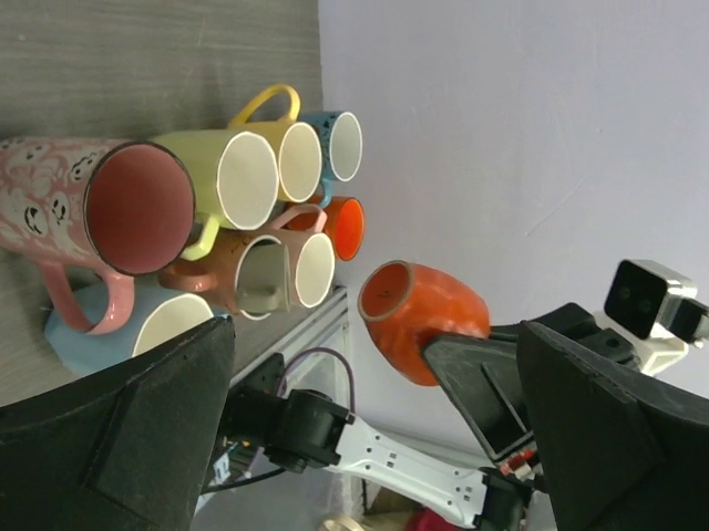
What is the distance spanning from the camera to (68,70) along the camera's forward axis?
37.6 cm

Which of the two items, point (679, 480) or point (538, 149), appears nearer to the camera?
point (679, 480)

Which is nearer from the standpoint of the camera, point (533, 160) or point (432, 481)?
point (432, 481)

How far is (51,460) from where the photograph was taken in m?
0.07

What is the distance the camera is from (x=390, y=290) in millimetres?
252

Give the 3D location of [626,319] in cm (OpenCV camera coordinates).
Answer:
(17.3, 3.4, 29.3)

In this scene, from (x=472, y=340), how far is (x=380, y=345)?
0.159ft

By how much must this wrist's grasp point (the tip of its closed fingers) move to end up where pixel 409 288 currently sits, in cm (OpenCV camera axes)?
(2.2, -0.7, 9.3)

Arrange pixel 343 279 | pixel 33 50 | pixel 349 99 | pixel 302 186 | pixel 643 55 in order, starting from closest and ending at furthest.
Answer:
pixel 33 50
pixel 302 186
pixel 643 55
pixel 349 99
pixel 343 279

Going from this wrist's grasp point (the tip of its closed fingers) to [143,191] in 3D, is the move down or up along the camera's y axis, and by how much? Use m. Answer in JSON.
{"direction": "up", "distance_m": 0.072}

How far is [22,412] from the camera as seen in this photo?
0.256 feet

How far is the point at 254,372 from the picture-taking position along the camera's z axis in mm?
638

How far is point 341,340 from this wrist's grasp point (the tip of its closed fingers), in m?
0.74

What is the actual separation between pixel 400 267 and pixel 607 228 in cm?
50.0

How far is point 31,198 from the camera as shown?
29.7 cm

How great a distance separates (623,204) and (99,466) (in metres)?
0.68

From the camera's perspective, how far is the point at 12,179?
1.002 feet

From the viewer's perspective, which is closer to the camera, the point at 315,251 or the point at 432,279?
the point at 432,279

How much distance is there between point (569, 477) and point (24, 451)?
102mm

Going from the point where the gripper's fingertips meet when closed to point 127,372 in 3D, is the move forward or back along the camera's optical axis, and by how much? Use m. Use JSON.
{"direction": "back", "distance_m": 0.050}

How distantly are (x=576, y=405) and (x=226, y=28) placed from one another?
53.9 cm

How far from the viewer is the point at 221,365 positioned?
13.7 cm

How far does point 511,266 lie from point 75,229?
1.916 feet

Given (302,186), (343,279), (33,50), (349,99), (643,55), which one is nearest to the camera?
(33,50)

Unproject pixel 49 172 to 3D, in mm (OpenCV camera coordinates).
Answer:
(-181, -56, 293)

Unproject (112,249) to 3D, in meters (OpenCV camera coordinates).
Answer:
(-0.170, -0.011, 0.347)

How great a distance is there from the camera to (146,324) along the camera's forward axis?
1.100 feet
